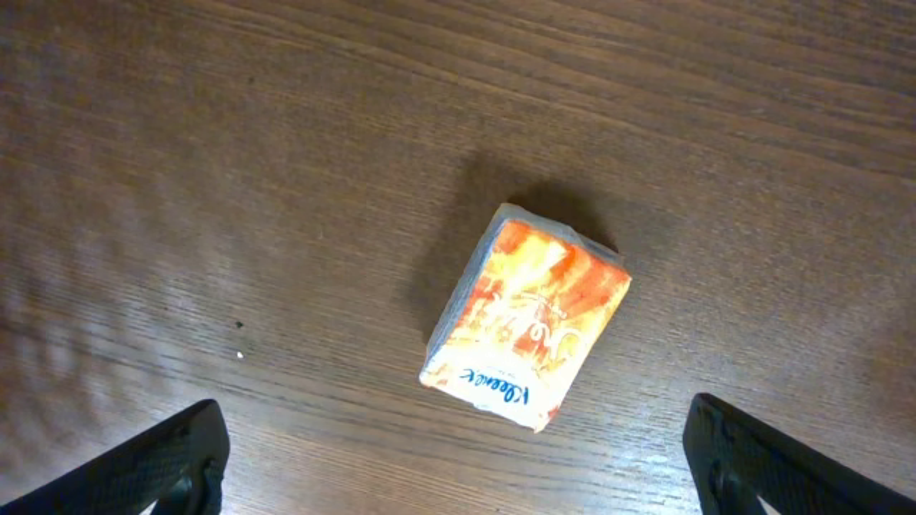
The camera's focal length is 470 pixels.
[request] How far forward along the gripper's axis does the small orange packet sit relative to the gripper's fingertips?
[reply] 73mm or so.
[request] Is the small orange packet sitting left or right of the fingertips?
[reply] Pretty sure it's right.
